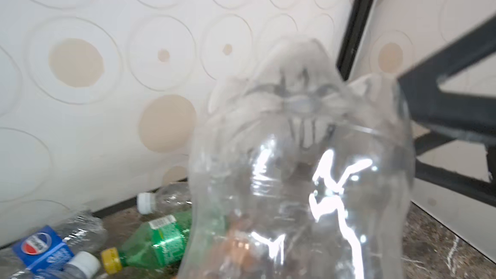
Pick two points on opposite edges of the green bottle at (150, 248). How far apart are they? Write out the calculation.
Actual size ≈ 6.2 cm
Endpoints: (142, 224), (158, 270)
Size in pixels = √((158 − 142)² + (270 − 224)²) = 49 px
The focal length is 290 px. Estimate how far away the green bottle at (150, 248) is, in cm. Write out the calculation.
Depth = focal length × actual size ÷ size in pixels = 290 × 6.2 ÷ 49 = 36.7 cm
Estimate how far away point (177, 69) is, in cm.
45.1
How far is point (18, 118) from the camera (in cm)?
35.3
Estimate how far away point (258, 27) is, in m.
0.50
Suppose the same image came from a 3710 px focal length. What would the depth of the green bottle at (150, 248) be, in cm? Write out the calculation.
Depth = focal length × actual size ÷ size in pixels = 3710 × 6.2 ÷ 49 = 469.4 cm
